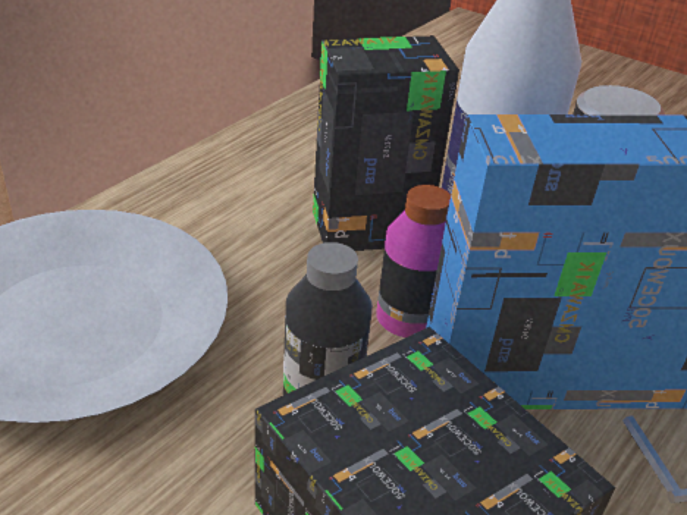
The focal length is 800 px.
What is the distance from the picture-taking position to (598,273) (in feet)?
1.580

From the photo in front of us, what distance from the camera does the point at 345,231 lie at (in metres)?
0.665

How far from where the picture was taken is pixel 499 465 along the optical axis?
1.320ft

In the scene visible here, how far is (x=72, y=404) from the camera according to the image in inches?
19.85

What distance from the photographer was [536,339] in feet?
1.676

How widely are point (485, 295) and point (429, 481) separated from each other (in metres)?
0.134

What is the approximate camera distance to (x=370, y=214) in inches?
26.01

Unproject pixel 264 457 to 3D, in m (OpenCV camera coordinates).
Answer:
(-0.043, 0.109, 0.432)

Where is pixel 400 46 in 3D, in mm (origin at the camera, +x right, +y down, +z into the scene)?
(42, -160, 624)

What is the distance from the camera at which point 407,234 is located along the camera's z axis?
55.7cm

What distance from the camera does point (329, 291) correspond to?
1.554 feet

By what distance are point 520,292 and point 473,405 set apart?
86 mm

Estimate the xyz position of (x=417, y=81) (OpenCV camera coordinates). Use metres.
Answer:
(0.053, -0.127, 0.596)

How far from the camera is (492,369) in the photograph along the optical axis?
52.4 centimetres
